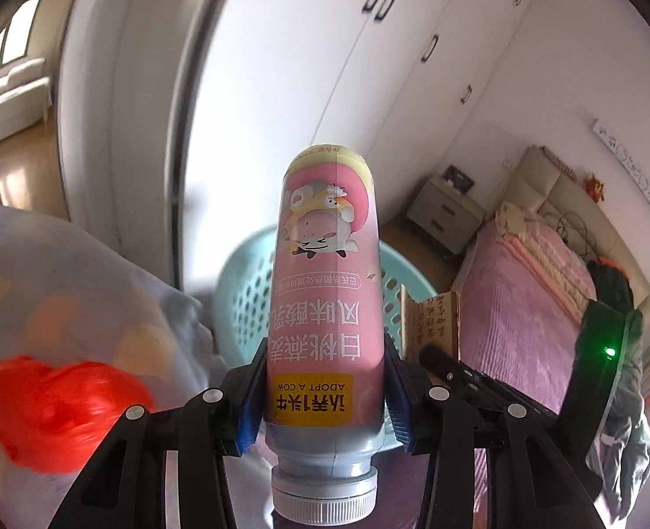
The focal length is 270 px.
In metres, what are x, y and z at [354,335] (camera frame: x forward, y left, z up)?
(0.090, -0.010, -0.024)

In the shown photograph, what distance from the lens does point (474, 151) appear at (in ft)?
5.690

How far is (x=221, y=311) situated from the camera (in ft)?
0.669

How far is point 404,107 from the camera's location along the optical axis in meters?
0.861

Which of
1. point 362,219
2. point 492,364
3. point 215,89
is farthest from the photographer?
point 492,364

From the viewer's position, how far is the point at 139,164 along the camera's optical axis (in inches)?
19.71

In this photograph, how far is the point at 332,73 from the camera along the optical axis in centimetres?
48.3

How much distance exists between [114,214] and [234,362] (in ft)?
3.421

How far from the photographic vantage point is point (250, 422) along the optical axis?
0.072m

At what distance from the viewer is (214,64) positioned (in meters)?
0.275

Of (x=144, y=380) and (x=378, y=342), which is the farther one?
(x=144, y=380)

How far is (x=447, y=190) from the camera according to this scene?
1757 millimetres

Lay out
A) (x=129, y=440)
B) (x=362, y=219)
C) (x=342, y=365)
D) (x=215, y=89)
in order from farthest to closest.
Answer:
(x=215, y=89)
(x=362, y=219)
(x=342, y=365)
(x=129, y=440)

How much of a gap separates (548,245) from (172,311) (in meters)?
1.643

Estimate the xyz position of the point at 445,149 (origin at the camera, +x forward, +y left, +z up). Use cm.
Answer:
(179.3, -91.4, 88.1)

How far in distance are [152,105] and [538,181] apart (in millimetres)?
2025

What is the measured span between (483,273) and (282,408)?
109.4 cm

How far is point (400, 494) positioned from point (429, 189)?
1.815m

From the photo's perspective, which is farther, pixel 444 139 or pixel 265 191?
pixel 444 139

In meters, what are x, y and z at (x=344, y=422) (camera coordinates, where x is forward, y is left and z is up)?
(0.076, -0.006, -0.050)

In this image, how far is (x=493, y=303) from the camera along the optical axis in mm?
755

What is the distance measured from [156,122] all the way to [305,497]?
558 mm

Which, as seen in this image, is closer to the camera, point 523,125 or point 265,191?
point 265,191
